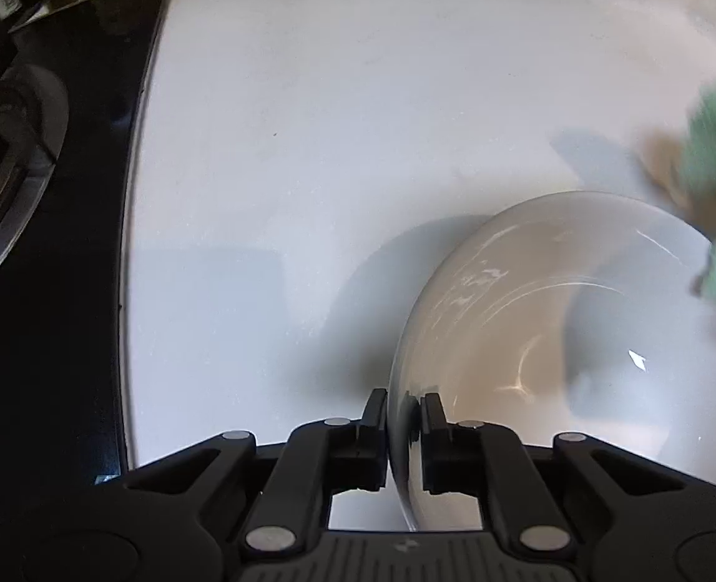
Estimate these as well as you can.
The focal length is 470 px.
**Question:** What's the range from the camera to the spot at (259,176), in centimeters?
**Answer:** Approx. 23.4 cm.

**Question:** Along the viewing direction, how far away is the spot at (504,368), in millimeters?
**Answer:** Approx. 182 mm.

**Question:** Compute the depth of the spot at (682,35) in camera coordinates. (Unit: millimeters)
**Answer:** Approx. 303 mm.

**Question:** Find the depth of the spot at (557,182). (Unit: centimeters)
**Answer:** Approx. 23.8 cm.

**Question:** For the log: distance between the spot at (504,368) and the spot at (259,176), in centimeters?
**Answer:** Approx. 15.3 cm.

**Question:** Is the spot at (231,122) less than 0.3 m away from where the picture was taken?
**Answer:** Yes.

